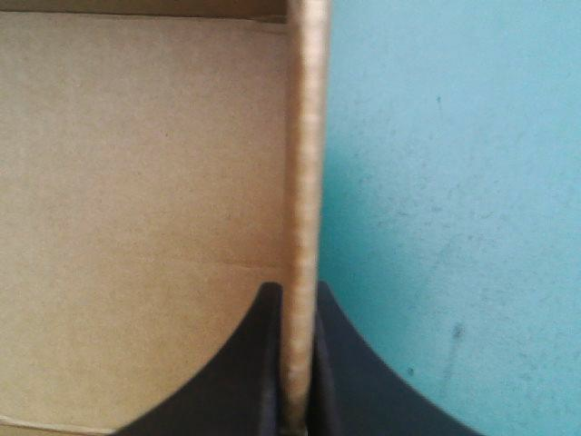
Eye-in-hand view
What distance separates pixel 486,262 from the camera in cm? 27.6 cm.
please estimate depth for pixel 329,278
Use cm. 29.0 cm.
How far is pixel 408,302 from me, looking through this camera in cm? 28.1 cm.
